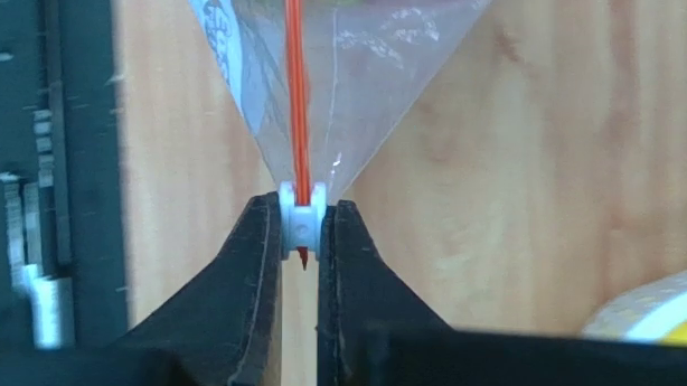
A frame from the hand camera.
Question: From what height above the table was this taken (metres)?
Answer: roughly 0.379 m

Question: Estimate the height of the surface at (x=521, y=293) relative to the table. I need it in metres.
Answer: roughly 0.000 m

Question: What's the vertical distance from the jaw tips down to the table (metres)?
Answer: roughly 0.230 m

